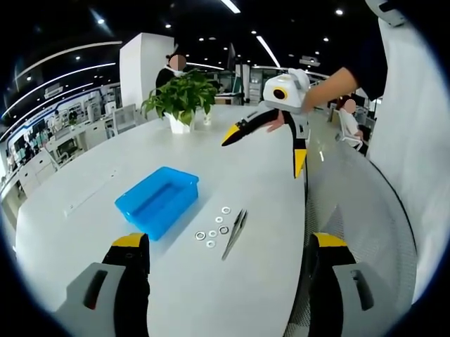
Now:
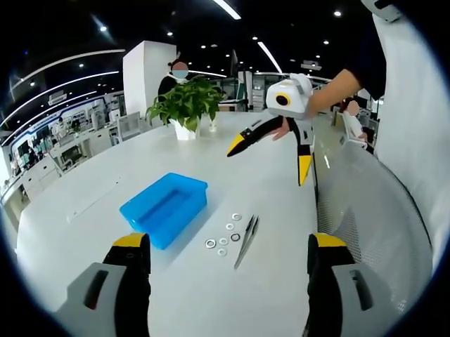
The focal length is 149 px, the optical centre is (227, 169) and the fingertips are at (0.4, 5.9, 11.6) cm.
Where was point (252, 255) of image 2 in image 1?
[240, 248]
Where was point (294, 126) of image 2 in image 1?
[290, 119]
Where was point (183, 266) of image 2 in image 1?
[174, 257]
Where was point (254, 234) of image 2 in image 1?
[242, 227]
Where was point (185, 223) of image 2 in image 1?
[176, 216]
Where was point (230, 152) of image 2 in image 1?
[224, 142]
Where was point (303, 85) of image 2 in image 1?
[301, 80]
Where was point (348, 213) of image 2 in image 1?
[336, 211]
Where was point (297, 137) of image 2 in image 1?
[293, 130]
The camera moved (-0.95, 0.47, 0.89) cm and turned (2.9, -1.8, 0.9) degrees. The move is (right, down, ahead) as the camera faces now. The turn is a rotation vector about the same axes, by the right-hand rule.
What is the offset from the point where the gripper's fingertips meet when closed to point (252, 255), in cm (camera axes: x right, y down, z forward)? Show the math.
Match in image 1: (240, 248)
Lens distortion: too large to triangulate
Estimated depth ≈ 21.1 cm
Right of the camera ≈ 4.1 cm
Down from the camera ≈ 14.1 cm
From the fingertips = (right, down, depth) - fingertips = (4.1, 14.1, 21.1) - (0.4, 5.9, 11.6) = (3.7, 8.2, 9.5) cm
Would closing now pinch that exact spot? no
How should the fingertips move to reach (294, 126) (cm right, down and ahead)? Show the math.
Match in image 1: (290, 119)
Lens distortion: small
With the camera's turn undone = (290, 119) rotated by (-2.9, 1.8, -0.9) degrees = (294, 126)
Parallax in x = 294 - 294 = 0 px, too small to triangulate
Estimated depth ≈ 25.9 cm
Right of the camera ≈ 12.9 cm
Down from the camera ≈ -8.5 cm
From the fingertips = (right, down, depth) - fingertips = (12.9, -8.5, 25.9) - (0.4, 5.9, 11.6) = (12.5, -14.4, 14.3) cm
Would closing now pinch that exact spot? no
